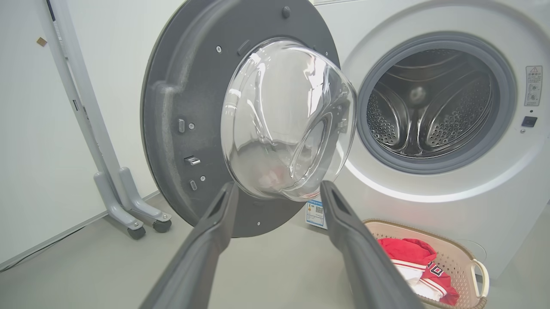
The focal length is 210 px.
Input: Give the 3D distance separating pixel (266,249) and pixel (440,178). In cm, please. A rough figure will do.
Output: 52
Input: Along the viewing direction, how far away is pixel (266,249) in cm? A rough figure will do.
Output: 63
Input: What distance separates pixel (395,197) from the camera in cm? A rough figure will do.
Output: 62
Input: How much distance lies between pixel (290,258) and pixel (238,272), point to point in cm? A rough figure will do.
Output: 15
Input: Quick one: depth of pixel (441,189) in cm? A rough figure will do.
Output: 55
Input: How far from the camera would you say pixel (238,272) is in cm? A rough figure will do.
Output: 56
